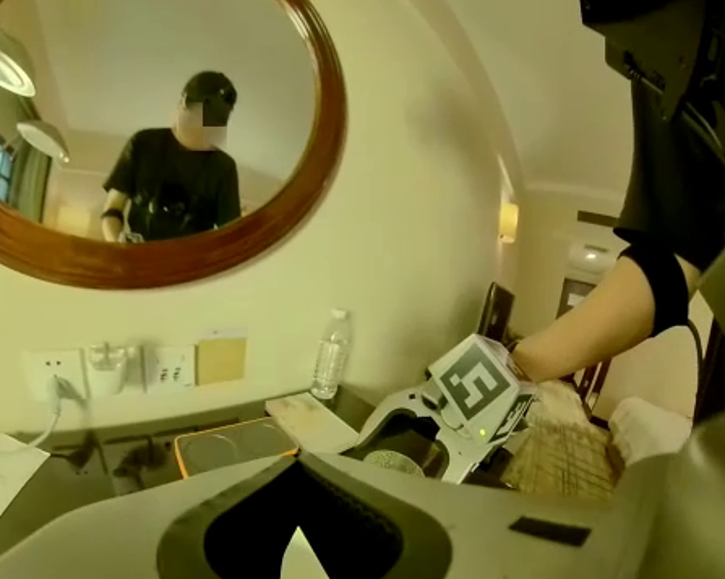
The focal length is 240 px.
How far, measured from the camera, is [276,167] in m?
0.440

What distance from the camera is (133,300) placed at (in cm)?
27.0

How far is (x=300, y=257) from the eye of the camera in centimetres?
52.2

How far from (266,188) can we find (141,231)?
0.769 feet

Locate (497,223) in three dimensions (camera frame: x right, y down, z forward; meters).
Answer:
(1.136, -0.567, 2.057)

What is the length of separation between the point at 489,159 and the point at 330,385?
1.890 m

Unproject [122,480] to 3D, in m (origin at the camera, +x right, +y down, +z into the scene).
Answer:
(-0.293, 0.243, 0.153)

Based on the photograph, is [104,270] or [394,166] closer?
[104,270]

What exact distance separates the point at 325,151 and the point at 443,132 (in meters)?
0.788

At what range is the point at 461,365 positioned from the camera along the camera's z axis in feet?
0.751

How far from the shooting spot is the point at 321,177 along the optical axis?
1.667 ft

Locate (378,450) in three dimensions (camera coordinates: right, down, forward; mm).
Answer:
(29, 193, 266)

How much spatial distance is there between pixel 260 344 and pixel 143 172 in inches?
15.01

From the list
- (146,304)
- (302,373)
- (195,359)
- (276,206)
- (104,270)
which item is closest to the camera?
(104,270)

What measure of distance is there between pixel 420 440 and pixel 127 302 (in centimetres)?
45.8

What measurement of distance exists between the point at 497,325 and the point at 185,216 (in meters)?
1.891

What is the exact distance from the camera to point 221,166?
353mm

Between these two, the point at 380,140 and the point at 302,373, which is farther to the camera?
the point at 380,140

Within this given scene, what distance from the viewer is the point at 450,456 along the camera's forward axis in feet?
0.710

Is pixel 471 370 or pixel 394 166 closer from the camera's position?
pixel 471 370

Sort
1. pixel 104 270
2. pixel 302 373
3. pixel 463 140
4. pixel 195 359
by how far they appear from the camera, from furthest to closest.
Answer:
pixel 463 140 > pixel 302 373 > pixel 195 359 > pixel 104 270

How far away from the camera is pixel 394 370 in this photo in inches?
38.76

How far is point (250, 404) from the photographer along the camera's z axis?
0.451m
